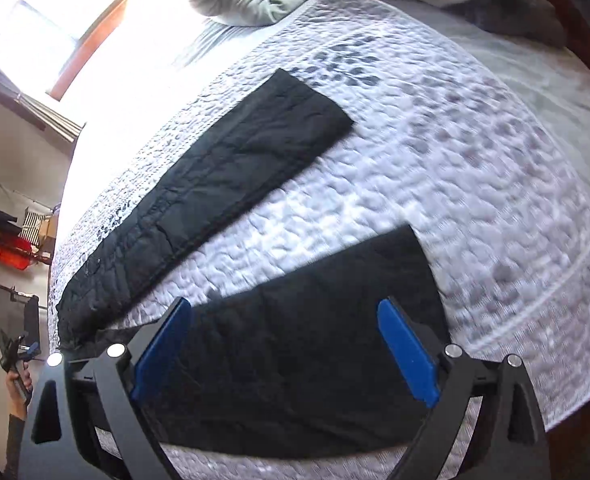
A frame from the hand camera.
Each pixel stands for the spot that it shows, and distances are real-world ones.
Q: From point (103,93), how far is point (393,216)?
A: 219.7 centimeters.
Q: From point (413,332), how far is point (254,220)?
A: 24.6 centimeters.
Q: From point (329,267), how far is point (365,93)?
A: 23.7 centimeters.
